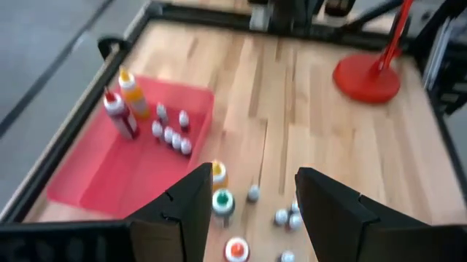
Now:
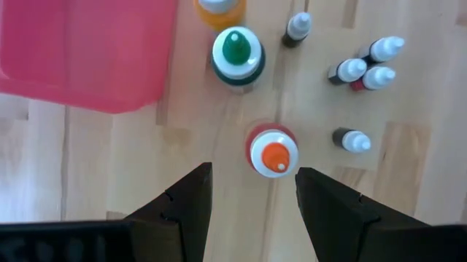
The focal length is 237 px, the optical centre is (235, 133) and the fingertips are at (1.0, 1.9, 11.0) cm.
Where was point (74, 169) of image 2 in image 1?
out of view
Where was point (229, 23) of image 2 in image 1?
[219, 187]
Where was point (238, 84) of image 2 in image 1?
[222, 215]
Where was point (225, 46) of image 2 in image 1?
[218, 196]
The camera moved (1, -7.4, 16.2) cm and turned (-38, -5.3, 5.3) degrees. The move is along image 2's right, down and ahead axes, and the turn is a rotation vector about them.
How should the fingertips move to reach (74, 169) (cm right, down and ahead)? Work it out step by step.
Same point in image 1: out of view, so can't triangulate
Depth by eye ≈ 24.2 cm
Right of the camera ≈ -16.7 cm
Down from the camera ≈ 3.8 cm
From the fingertips = (right, down, depth) - fingertips = (-16.7, 3.8, 24.2) - (1.0, 1.9, 11.0) = (-17.7, 1.9, 13.2) cm
Between the fingers? no
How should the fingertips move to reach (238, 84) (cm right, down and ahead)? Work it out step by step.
Same point in image 1: (222, 215)
Lens distortion: small
With the camera's turn undone = (222, 215) rotated by (38, 5.3, -5.3) degrees = (245, 52)
Parallax in y = 52 - 84 = -32 px
Pixels from centre = 52 - 133 = -81 px
Depth = (focal length · move down - pixels from centre · move ahead) / parallax = (237 · (-7.4) - (-81) · 16.2) / (-32) = (-1753.8 - (-1312.2)) / (-32) = -441.6 / (-32) = 13.8 cm
Right of the camera = (x - centre x) · depth / focal length = (238 - 235) · 13.8 / 237 = 0.2 cm
Down from the camera = (y - centre y) · depth / focal length = (84 - 133) · 13.8 / 237 = -2.9 cm
From the fingertips = (right, down, depth) - fingertips = (0.2, -2.9, 13.8) - (1.0, 1.9, 11.0) = (-0.8, -4.8, 2.8) cm
Between the fingers? no
